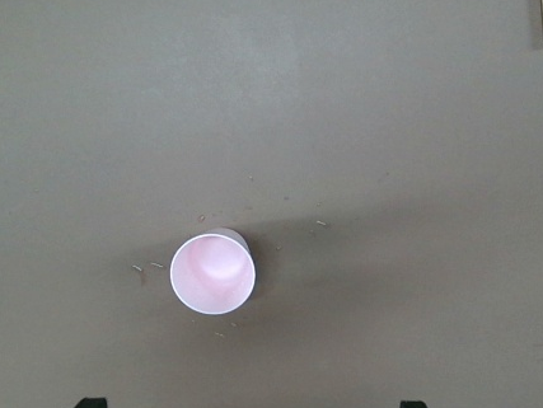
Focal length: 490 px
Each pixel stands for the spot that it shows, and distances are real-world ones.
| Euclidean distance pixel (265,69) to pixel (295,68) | 0.031 metres |
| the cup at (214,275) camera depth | 0.522 metres |
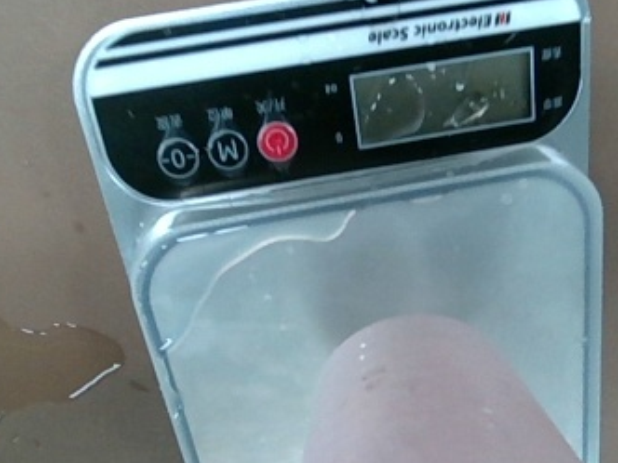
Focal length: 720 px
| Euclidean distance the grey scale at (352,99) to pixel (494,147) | 0.048 metres |
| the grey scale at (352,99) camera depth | 0.217 metres |
